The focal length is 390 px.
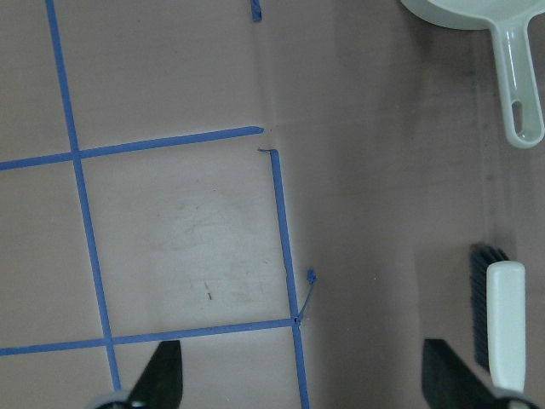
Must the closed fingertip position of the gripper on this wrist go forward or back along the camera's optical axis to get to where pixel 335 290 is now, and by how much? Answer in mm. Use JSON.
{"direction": "forward", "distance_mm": 323}

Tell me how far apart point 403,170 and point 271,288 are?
0.212 m

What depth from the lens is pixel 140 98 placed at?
47.1 centimetres

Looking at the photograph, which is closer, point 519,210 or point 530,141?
point 530,141

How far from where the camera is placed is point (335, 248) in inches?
18.80

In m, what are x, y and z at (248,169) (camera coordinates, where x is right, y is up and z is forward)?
(-0.032, 0.044, 0.473)

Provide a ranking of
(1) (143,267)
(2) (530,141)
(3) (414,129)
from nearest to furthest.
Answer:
1. (2) (530,141)
2. (3) (414,129)
3. (1) (143,267)

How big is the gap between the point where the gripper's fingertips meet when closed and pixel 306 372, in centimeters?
36.9

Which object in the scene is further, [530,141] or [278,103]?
[278,103]

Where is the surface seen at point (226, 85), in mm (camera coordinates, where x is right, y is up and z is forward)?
(-56, 142, 464)

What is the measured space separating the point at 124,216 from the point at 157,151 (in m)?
0.091

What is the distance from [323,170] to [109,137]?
26.1 cm

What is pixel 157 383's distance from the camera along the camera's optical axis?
0.380ft

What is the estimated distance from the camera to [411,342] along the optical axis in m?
0.485

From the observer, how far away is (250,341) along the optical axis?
19.50 inches

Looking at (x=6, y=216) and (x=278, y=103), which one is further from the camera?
(x=6, y=216)

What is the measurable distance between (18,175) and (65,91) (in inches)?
4.78

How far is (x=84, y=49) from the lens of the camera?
469mm

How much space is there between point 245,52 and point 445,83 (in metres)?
0.232

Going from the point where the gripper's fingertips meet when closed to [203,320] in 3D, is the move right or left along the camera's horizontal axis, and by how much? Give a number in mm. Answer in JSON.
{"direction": "left", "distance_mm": 101}

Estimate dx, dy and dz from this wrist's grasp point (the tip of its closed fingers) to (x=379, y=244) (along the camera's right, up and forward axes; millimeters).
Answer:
(113, 11, 314)

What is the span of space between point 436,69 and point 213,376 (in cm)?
45.9

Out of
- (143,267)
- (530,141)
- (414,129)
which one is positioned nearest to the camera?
(530,141)

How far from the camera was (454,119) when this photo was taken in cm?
45.5

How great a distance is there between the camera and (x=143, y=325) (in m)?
0.501

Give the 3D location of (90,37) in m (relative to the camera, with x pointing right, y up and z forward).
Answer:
(-0.218, 0.200, 0.467)

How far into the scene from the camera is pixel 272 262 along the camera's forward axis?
484 millimetres
